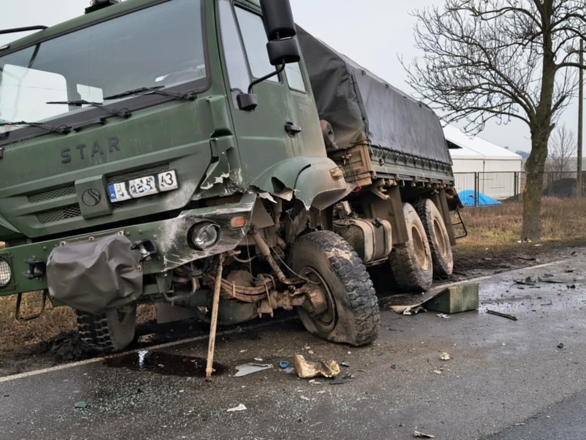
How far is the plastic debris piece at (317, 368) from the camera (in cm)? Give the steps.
Endpoints: (293, 364), (340, 371)
Actual span ≈ 33.3 cm
Apparent span = sqrt((340 - 293)^2 + (371 - 364)^2) = 48 px
Focal length ≈ 650 px
Distance from the camera = focal length * actual span / apparent span = 650 * 33.3 / 48 = 450.9 cm
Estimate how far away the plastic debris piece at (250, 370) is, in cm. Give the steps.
Endpoints: (233, 375), (271, 364)
Actual span ≈ 29.5 cm
Apparent span = sqrt((271 - 233)^2 + (375 - 364)^2) = 40 px
Distance from the camera = focal length * actual span / apparent span = 650 * 29.5 / 40 = 479.4 cm
